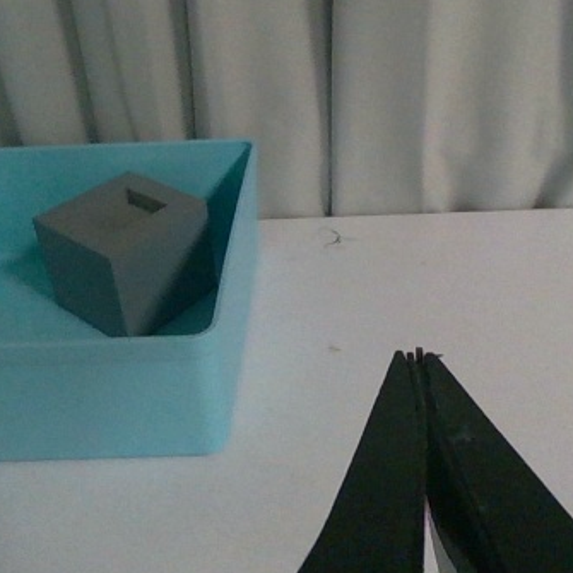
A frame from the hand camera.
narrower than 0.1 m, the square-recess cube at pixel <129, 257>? No.
